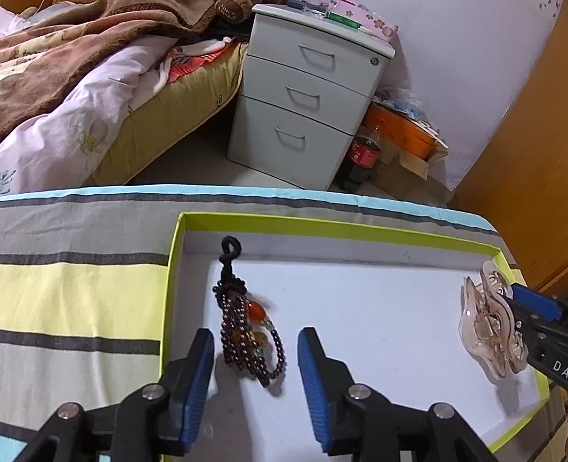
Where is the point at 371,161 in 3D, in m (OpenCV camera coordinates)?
(0.307, -0.244, 0.965)

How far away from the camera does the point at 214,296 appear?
0.477 feet

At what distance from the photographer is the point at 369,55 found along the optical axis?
64.3 centimetres

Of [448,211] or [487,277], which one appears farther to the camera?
[448,211]

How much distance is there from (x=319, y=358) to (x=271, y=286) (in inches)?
2.77

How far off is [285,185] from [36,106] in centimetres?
80.2

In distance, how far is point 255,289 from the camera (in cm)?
15.5

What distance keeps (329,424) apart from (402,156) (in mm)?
1083

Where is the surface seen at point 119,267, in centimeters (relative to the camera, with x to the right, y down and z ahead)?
(-9.0, 1.8, 13.9)

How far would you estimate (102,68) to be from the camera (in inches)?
14.88

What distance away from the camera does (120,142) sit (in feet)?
1.49

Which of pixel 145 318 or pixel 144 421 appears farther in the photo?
pixel 145 318

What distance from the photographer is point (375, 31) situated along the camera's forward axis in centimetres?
79.7

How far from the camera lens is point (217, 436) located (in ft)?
0.33

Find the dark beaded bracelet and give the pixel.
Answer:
(247, 324)

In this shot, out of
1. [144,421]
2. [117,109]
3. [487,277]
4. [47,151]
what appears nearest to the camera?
[144,421]

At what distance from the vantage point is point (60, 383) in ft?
0.30

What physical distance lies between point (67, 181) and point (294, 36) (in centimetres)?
66.1
